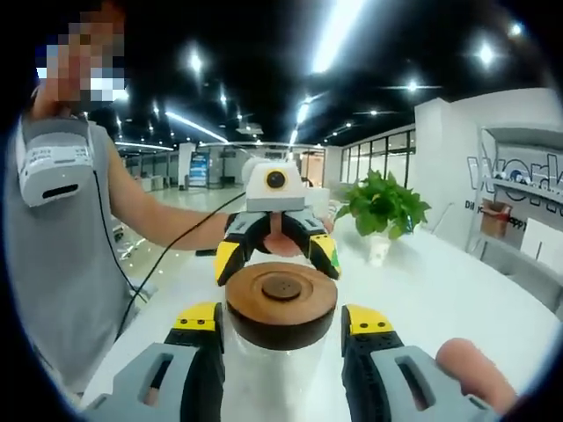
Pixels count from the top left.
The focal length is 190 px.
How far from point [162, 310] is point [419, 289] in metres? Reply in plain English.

The real-world distance between point [419, 289] and point [162, 310] is approximately 0.61 meters.

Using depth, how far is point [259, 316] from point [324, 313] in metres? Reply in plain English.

The distance from point [259, 316] to point [324, 313] is 0.04 meters.

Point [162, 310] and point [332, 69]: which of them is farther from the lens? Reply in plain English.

Given point [162, 310] and point [332, 69], the farther one from the lens is point [332, 69].

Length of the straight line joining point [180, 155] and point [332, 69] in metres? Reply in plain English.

Point [180, 155] and point [332, 69] sit about 5.17 meters from each other.

